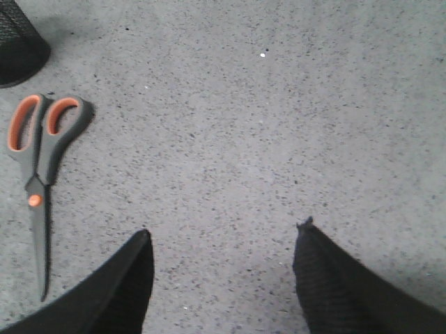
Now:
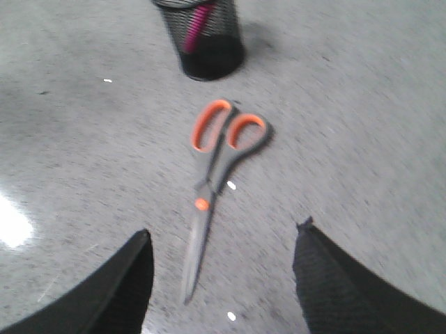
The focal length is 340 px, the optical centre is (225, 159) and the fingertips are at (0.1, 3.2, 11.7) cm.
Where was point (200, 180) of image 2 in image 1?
[28, 179]
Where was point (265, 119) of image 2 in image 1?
[80, 98]
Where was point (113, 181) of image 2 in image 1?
out of view
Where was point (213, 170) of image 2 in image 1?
[39, 163]
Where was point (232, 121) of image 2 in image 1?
[47, 111]
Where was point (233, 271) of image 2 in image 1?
[84, 246]
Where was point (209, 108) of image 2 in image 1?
[21, 108]
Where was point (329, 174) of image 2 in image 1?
[155, 124]
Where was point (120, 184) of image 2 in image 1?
out of view
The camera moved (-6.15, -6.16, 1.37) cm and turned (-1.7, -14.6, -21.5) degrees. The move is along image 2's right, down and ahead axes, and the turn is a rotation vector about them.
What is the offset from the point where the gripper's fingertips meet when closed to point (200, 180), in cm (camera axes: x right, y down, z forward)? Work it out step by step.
Match in image 1: (28, 179)
Lens distortion: small
With the camera's turn undone = (28, 179) rotated by (1.7, 14.6, 21.5) degrees = (136, 116)
Disparity in x = 136 − 200 = -64 px
Pixels from centre = 136 − 225 = -89 px
Depth = (focal length × move right − pixels from centre × move ahead) / disparity = (340 × (-6.15) − (-89) × 1.37) / (-64) = (-2091 − (-121.93)) / (-64) = -1969.07 / (-64) = 30.8 cm
Right of the camera = (x − centre x) × depth / focal length = (200 − 225) × 30.8 / 340 = -2.3 cm
Down from the camera = (y − centre y) × depth / focal length = (180 − 159) × 30.8 / 340 = 1.9 cm
From the fingertips = (right, down, depth) − fingertips = (-2.3, 1.9, 30.8) − (0.1, 3.2, 11.7) = (-2.4, -1.3, 19.1) cm
Between the fingers? no
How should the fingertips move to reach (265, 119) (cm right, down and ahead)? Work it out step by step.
Match in image 1: (80, 98)
Lens distortion: small
With the camera's turn undone = (80, 98) rotated by (1.7, 14.6, 21.5) degrees = (203, 61)
Disparity in x = 203 − 265 = -62 px
Pixels from centre = 203 − 225 = -22 px
Depth = (focal length × move right − pixels from centre × move ahead) / disparity = (340 × (-6.15) − (-22) × 1.37) / (-62) = (-2091 − (-30.14)) / (-62) = -2060.86 / (-62) = 33.2 cm
Right of the camera = (x − centre x) × depth / focal length = (265 − 225) × 33.2 / 340 = 3.9 cm
Down from the camera = (y − centre y) × depth / focal length = (119 − 159) × 33.2 / 340 = -3.9 cm
From the fingertips = (right, down, depth) − fingertips = (3.9, -3.9, 33.2) − (0.1, 3.2, 11.7) = (3.8, -7.1, 21.5) cm
Between the fingers? no
